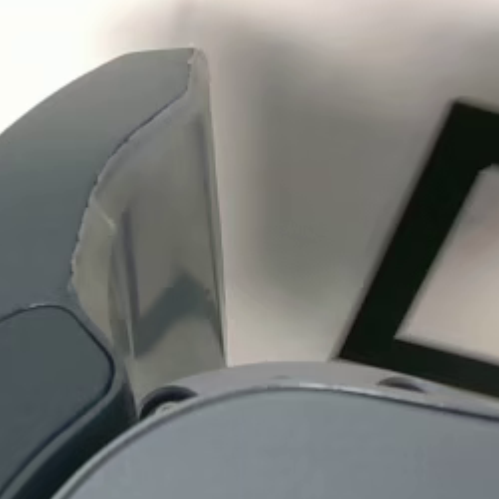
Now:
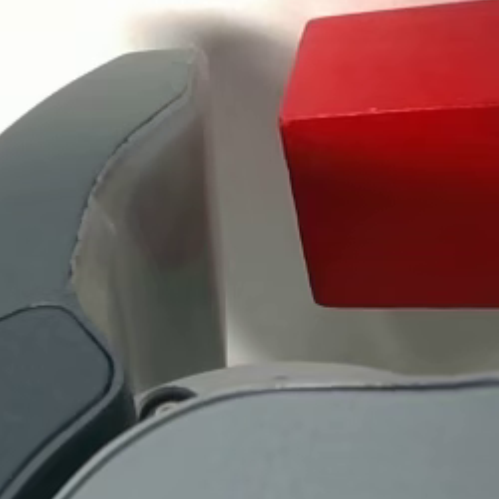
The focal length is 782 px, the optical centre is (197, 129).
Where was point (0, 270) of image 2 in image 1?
on the gripper
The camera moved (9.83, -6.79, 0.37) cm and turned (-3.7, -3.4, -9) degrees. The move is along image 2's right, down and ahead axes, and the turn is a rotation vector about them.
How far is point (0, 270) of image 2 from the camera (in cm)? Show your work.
In image 1: it moves with the camera, so can't triangulate
Depth by eye: about 8.0 cm
